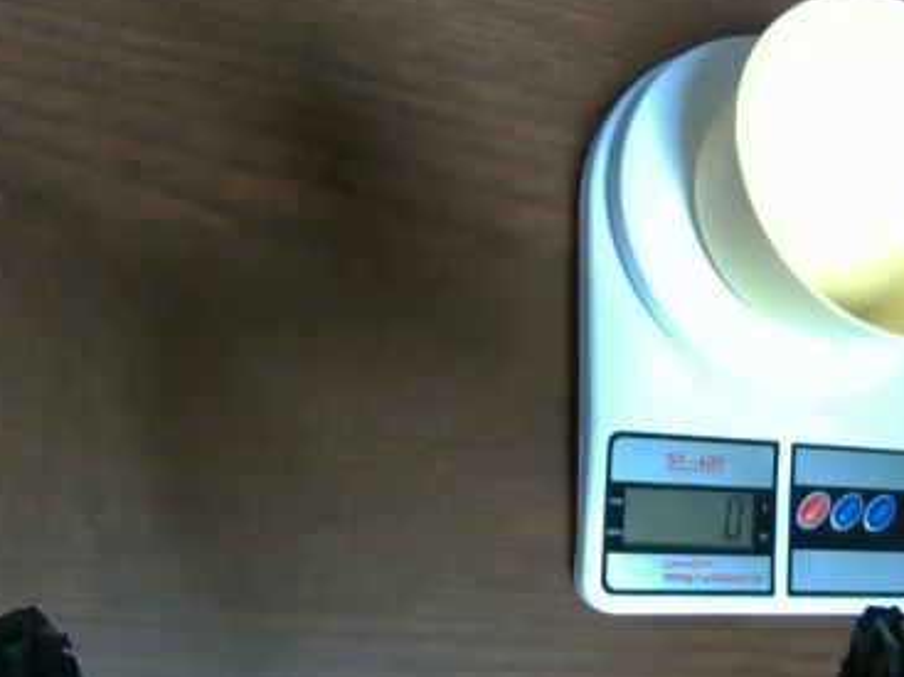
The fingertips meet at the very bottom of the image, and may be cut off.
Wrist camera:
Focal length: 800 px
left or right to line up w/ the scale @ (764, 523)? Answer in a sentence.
In this image, the scale @ (764, 523) sits on the gripper's right.

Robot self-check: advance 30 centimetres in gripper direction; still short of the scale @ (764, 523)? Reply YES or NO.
NO

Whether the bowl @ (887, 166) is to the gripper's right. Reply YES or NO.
YES

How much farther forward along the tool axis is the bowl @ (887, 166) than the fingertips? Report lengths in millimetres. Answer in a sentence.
Ignoring sideways offset, the bowl @ (887, 166) is ahead of the fingertips along the gripper's pointing direction by 237 millimetres.

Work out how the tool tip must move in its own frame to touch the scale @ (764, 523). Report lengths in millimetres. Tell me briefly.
You'd move 110 millimetres right, 99 millimetres down and 167 millimetres forward.

